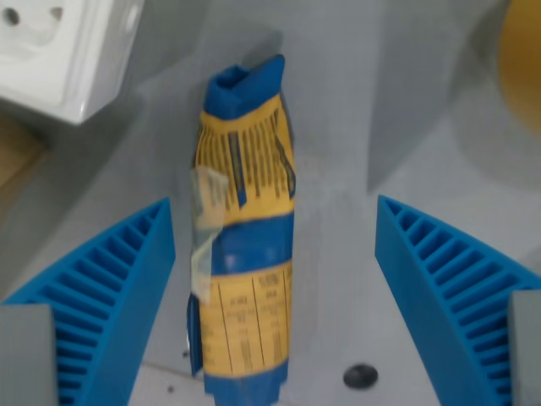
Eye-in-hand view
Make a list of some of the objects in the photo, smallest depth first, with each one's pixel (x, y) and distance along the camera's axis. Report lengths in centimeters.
1. white power socket: [67, 60]; 14.9 cm
2. yellow tape roll: [520, 47]; 18.2 cm
3. brown cardboard box: [20, 152]; 19.1 cm
4. blue and yellow packet: [238, 336]; 21.3 cm

